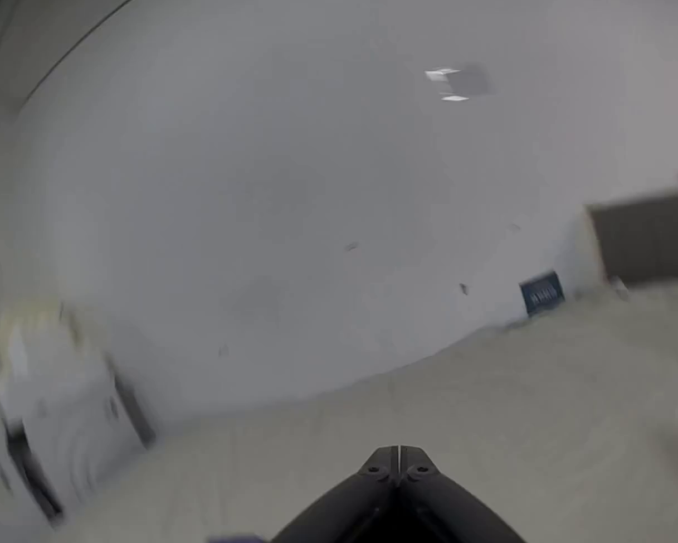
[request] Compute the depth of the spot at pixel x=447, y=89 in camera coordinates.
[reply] 1.079 metres
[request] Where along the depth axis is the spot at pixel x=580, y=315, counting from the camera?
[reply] 0.814 metres
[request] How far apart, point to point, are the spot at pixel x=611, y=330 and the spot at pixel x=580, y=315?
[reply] 0.202 metres
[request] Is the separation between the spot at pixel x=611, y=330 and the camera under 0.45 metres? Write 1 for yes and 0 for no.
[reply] 0
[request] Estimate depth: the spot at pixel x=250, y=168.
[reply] 1.176 metres
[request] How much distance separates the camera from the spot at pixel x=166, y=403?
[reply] 1.269 metres
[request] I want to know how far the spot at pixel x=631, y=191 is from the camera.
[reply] 0.985 metres
